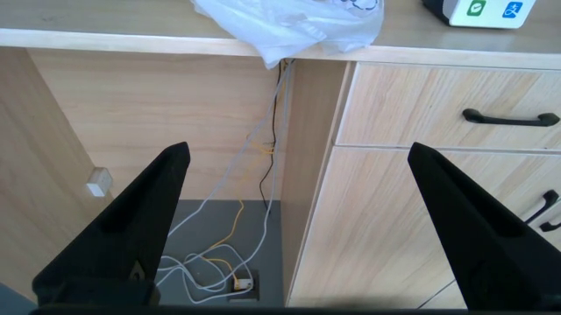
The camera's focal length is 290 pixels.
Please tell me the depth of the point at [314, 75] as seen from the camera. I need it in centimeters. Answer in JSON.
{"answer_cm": 51.1}
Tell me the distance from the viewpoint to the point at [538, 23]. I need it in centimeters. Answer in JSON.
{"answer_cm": 38.8}
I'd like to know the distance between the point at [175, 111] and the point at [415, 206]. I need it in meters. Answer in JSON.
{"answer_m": 0.760}
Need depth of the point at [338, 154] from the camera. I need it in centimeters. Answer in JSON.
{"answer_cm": 41.7}
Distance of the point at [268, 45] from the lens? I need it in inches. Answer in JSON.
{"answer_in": 9.6}
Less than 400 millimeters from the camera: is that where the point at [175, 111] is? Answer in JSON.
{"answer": false}
